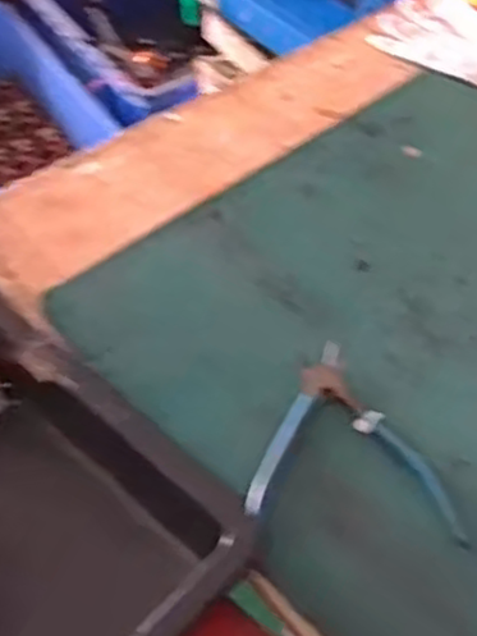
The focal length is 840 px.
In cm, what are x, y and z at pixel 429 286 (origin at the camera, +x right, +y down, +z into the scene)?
(14.2, -2.4, 61.3)

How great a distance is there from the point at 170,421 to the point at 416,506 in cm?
15.9

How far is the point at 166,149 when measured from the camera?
71.1 cm

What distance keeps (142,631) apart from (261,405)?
0.540 ft

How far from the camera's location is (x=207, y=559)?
0.452 meters

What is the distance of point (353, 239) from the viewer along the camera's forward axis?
641 mm

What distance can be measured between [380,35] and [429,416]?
0.438 metres

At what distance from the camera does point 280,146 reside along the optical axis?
2.336 feet

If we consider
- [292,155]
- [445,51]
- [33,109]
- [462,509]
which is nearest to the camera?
[462,509]

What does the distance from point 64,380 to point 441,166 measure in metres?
0.352

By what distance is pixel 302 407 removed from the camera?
53.7 cm

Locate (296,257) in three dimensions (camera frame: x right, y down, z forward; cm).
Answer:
(4.4, -4.6, 62.9)

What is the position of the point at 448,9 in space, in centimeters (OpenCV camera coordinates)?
(21.4, -31.6, 81.7)

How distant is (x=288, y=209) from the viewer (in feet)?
2.139

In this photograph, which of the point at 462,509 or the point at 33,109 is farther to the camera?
the point at 33,109

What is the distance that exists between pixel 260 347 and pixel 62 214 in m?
0.200

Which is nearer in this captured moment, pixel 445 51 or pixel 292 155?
pixel 292 155

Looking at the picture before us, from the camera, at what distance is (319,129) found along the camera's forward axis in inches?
28.54

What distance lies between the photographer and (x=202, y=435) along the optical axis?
21.10 inches

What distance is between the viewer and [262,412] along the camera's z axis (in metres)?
0.548

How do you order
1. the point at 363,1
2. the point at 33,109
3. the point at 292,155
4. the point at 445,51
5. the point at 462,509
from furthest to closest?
the point at 33,109 > the point at 363,1 > the point at 445,51 > the point at 292,155 > the point at 462,509

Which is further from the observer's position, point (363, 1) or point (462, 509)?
point (363, 1)

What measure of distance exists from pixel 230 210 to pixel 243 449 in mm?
203
